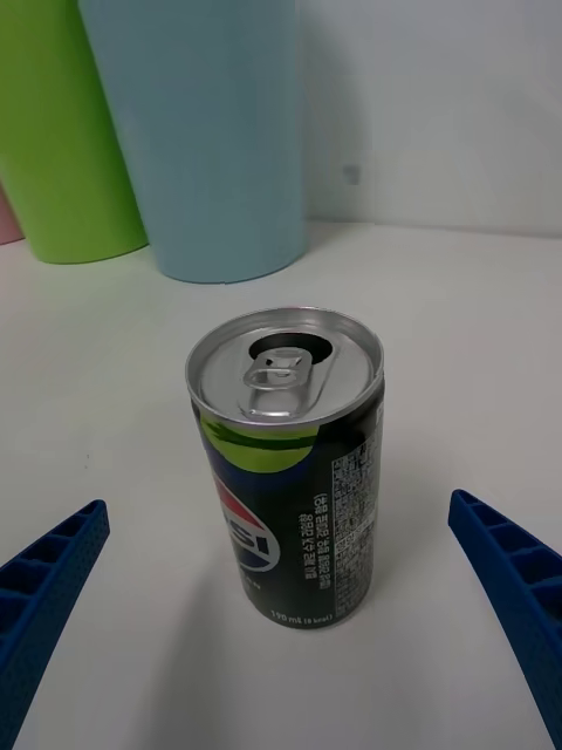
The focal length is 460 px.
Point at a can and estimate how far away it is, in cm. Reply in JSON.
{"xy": [292, 428], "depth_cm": 10.3}
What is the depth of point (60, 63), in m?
0.36
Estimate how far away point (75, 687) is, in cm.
15.5
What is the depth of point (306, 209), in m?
0.49
